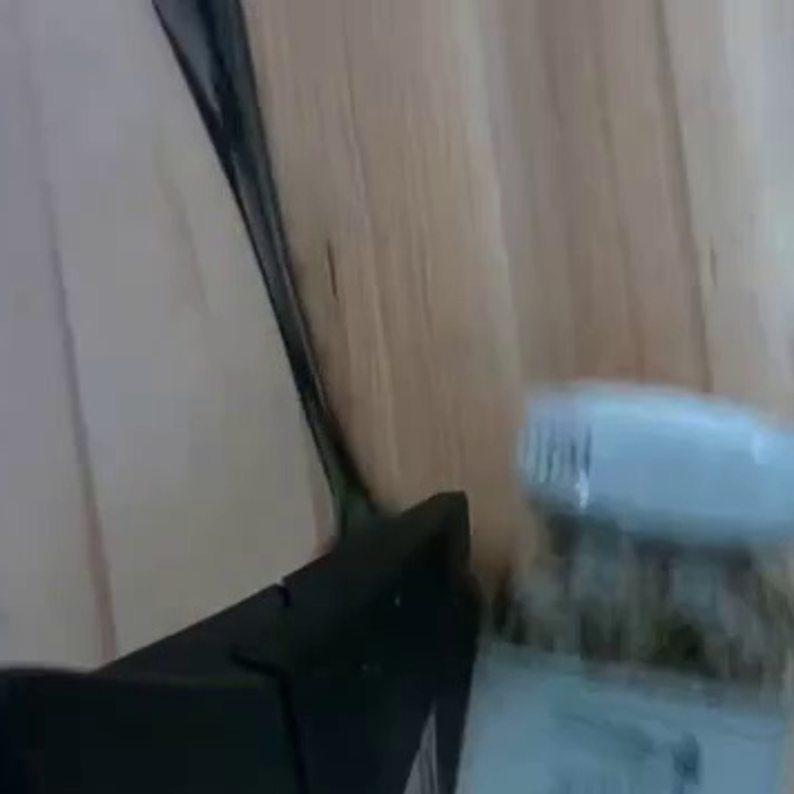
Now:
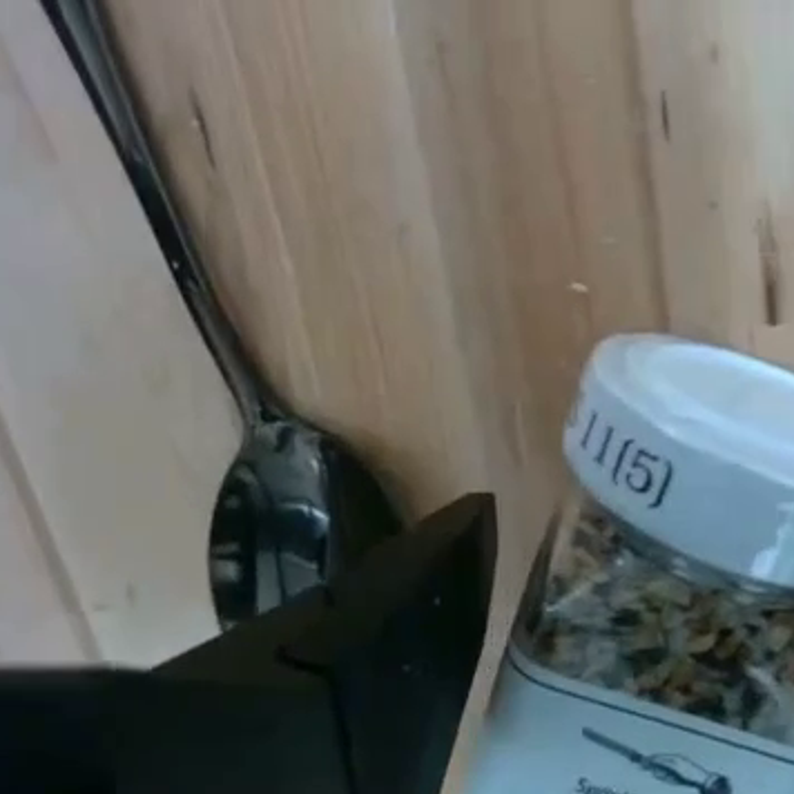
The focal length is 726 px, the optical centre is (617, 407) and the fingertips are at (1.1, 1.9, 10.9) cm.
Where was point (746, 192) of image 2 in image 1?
[781, 316]
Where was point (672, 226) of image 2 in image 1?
[720, 343]
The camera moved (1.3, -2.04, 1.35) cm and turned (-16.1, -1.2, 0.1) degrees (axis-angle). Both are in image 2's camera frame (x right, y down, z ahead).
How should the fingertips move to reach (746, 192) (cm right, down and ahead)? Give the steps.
Match in image 1: (781, 316)
Lens distortion: small
Without the rotation = (781, 316) rotated by (16.1, 1.2, -0.1) degrees = (811, 94)
Parallax in y = 94 - 192 = -98 px
Pixels from centre = 94 - 407 = -313 px
Depth = (focal length * move down - pixels from centre * move ahead) / parallax = (726 * (-2.04) - (-313) * 1.35) / (-98) = (-1481.04 - (-422.55)) / (-98) = -1058.49 / (-98) = 10.8 cm
Right of the camera = (x - centre x) * depth / focal length = (746 - 617) * 10.8 / 726 = 1.9 cm
Down from the camera = (y - centre y) * depth / focal length = (192 - 407) * 10.8 / 726 = -3.2 cm
From the fingertips = (right, down, depth) - fingertips = (1.9, -3.2, 10.8) - (1.1, 1.9, 10.9) = (0.8, -5.1, -0.1) cm
Between the fingers? no
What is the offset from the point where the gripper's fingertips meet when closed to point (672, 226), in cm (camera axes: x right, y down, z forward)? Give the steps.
Match in image 1: (720, 343)
Lens distortion: small
Without the rotation = (720, 343) rotated by (16.1, 1.2, -0.1) degrees = (743, 125)
Parallax in y = 125 - 226 = -101 px
Pixels from centre = 125 - 407 = -282 px
Depth = (focal length * move down - pixels from centre * move ahead) / parallax = (726 * (-2.04) - (-282) * 1.35) / (-101) = (-1481.04 - (-380.7)) / (-101) = -1100.34 / (-101) = 10.9 cm
Right of the camera = (x - centre x) * depth / focal length = (672 - 617) * 10.9 / 726 = 0.8 cm
Down from the camera = (y - centre y) * depth / focal length = (226 - 407) * 10.9 / 726 = -2.7 cm
From the fingertips = (right, down, depth) - fingertips = (0.8, -2.7, 10.9) - (1.1, 1.9, 10.9) = (-0.3, -4.6, 0.0) cm
Between the fingers? no
